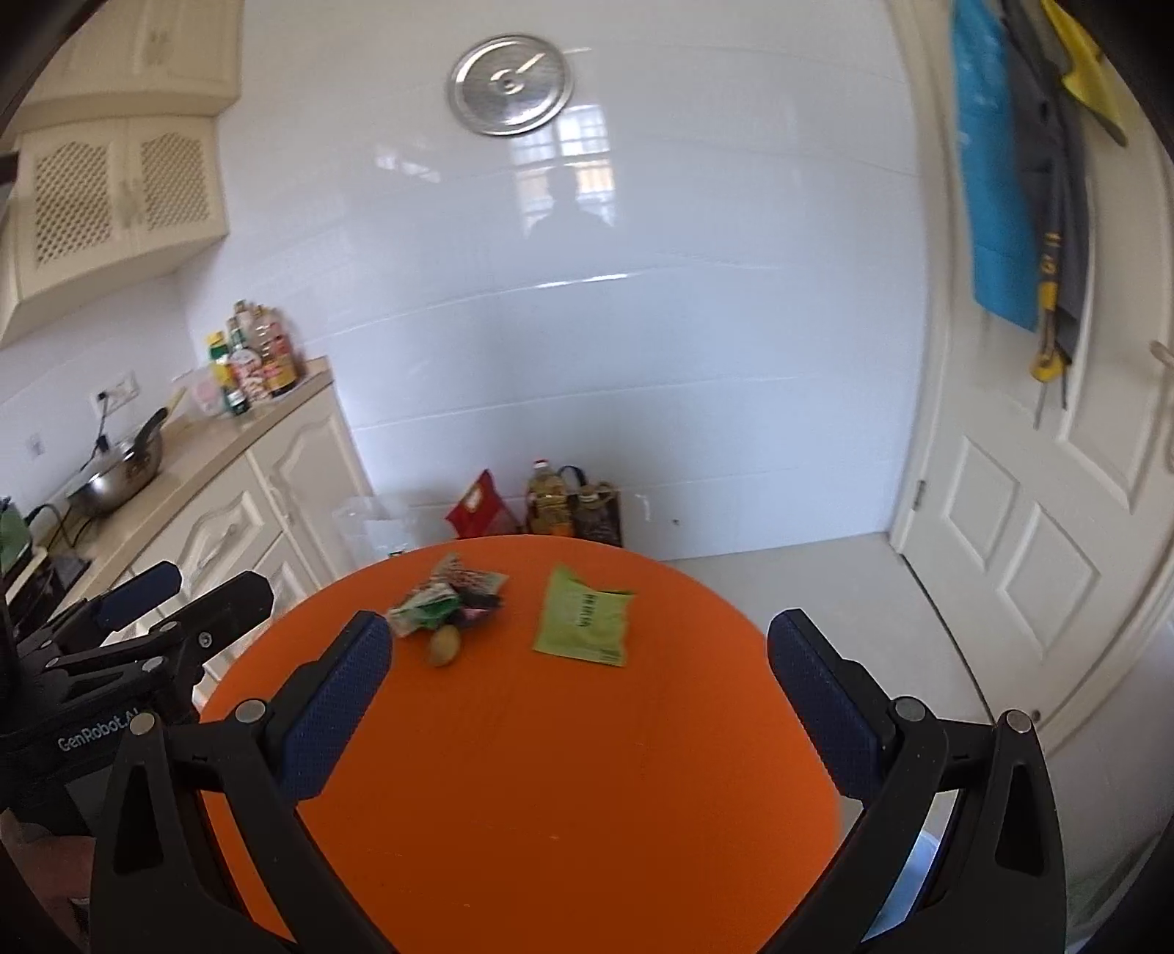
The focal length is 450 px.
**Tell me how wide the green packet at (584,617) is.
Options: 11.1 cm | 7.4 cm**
7.4 cm

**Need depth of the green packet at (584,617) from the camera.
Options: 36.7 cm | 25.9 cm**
36.7 cm

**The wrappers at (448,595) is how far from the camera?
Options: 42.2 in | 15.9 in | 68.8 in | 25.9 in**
15.9 in

